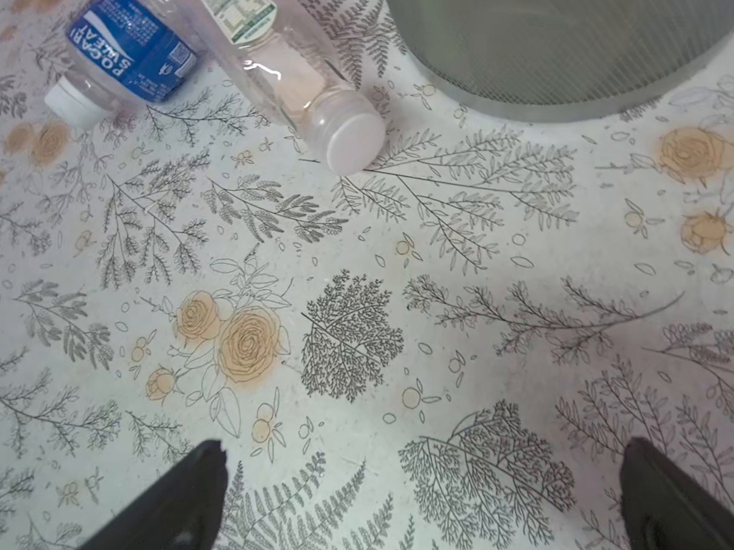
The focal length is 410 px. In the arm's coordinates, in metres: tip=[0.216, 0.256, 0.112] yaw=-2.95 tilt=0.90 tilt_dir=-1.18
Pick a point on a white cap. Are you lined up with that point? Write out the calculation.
White cap: at (74, 107)
Going straight down, the gripper lands at: (473, 444)
Offset right in the image ≈ -0.253 m
Offset up in the image ≈ 0.191 m
Image right, in the arm's axes = (cos(yaw), sin(yaw)) = (cos(-2.95), sin(-2.95)) = (-0.982, -0.190)
Image up, in the arm's axes = (-sin(yaw), cos(yaw)) = (0.190, -0.982)
Move = offset right · image right + offset up · image up = -0.253 · (-0.982, -0.190) + 0.191 · (0.190, -0.982) = (0.285, -0.139) m
Goal = tip + move = (0.216, 0.256) + (0.285, -0.139) = (0.501, 0.117) m
Length of the move = √(0.285² + (-0.139)²) = 0.317 m
Lined up (within 0.02 m)? 0.317 ≥ 0.02, so no
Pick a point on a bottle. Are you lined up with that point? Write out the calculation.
Bottle: at (267, 42)
Going straight down, the gripper lands at: (473, 444)
Offset right in the image ≈ -0.094 m
Offset up in the image ≈ 0.185 m
Image right, in the arm's axes = (cos(yaw), sin(yaw)) = (cos(-2.95), sin(-2.95)) = (-0.982, -0.190)
Image up, in the arm's axes = (-sin(yaw), cos(yaw)) = (0.190, -0.982)
Move = offset right · image right + offset up · image up = -0.094 · (-0.982, -0.190) + 0.185 · (0.190, -0.982) = (0.127, -0.164) m
Goal = tip + move = (0.216, 0.256) + (0.127, -0.164) = (0.343, 0.092) m
Length of the move = √(0.127² + (-0.164)²) = 0.207 m
Lined up (within 0.02 m)? 0.207 ≥ 0.02, so no
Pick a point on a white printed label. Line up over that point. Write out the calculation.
White printed label: at (243, 11)
Going straight down, the gripper lands at: (473, 444)
Offset right in the image ≈ -0.110 m
Offset up in the image ≈ 0.206 m
Image right, in the arm's axes = (cos(yaw), sin(yaw)) = (cos(-2.95), sin(-2.95)) = (-0.982, -0.190)
Image up, in the arm's axes = (-sin(yaw), cos(yaw)) = (0.190, -0.982)
Move = offset right · image right + offset up · image up = -0.110 · (-0.982, -0.190) + 0.206 · (0.190, -0.982) = (0.147, -0.181) m
Goal = tip + move = (0.216, 0.256) + (0.147, -0.181) = (0.363, 0.075) m
Length of the move = √(0.147² + (-0.181)²) = 0.233 m
Lined up before moving (within 0.02 m)? 0.233 ≥ 0.02, so no
